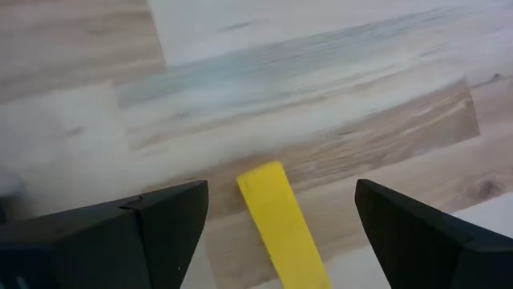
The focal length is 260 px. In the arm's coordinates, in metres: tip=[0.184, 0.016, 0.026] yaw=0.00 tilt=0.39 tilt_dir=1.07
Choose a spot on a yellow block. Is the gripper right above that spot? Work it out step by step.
Yellow block: pixel (264, 185)
Spot straight below the gripper: (267, 182)
Offset right in the image ~ -0.002 m
Offset up in the image ~ -0.002 m
Image right, in the arm's axes = (cos(yaw), sin(yaw)) = (cos(0.00), sin(0.00)) = (1.000, 0.000)
Image up, in the arm's axes = (-sin(yaw), cos(yaw)) = (0.000, 1.000)
Move = offset right * image right + offset up * image up = -0.002 * (1.000, 0.000) + (-0.002) * (0.000, 1.000) = (-0.002, -0.002) m
Target = tip + move = (0.184, 0.016) + (-0.002, -0.002) = (0.182, 0.014) m
Length of the move = sqrt((-0.002)**2 + (-0.002)**2) = 0.003 m
Lined up (within 0.02 m)? 0.003 < 0.02, so yes
